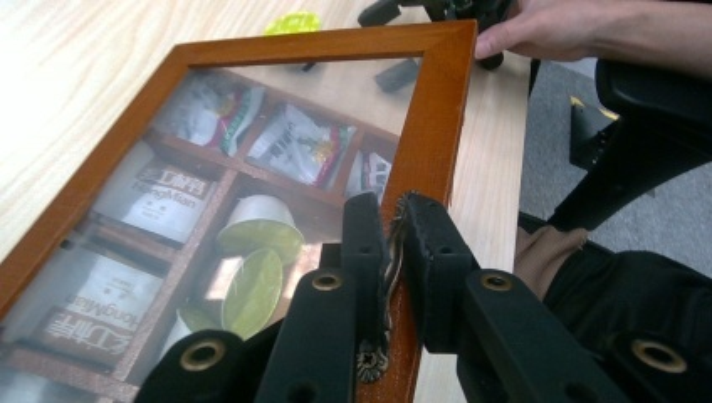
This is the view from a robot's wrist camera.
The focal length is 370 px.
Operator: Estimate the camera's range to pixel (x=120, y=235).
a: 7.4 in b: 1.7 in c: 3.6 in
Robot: a: 7.4 in
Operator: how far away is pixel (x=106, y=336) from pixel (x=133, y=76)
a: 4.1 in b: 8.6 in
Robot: b: 8.6 in
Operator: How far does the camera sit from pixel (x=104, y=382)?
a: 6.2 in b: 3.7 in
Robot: a: 6.2 in
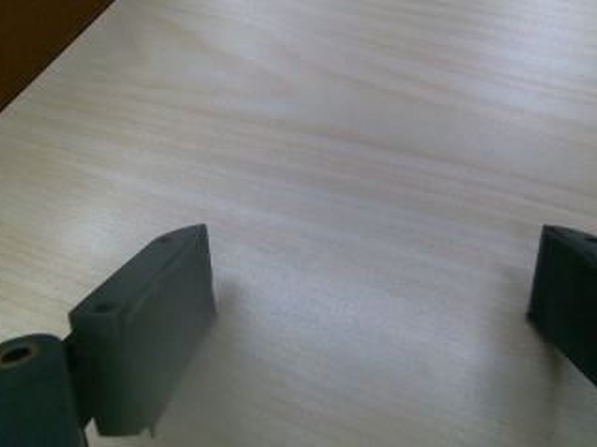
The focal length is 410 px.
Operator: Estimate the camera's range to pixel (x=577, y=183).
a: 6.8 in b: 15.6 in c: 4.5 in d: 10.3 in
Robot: c: 4.5 in
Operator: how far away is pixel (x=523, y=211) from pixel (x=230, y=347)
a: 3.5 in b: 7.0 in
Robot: a: 3.5 in
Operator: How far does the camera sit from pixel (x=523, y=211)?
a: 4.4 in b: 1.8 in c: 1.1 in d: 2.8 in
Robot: a: 4.4 in
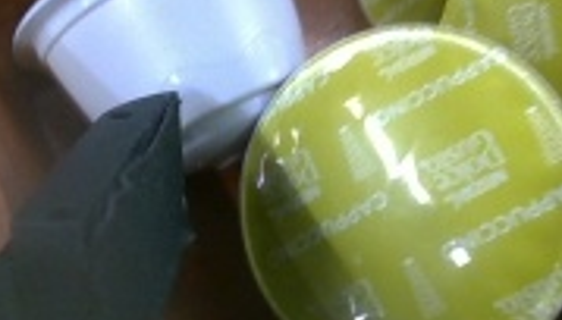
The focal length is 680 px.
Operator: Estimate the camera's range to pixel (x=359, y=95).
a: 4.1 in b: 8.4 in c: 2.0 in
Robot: a: 4.1 in
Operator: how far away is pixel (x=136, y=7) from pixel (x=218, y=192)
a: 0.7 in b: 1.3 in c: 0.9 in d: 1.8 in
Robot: d: 1.8 in
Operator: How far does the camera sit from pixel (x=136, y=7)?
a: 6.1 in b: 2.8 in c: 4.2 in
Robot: c: 4.2 in
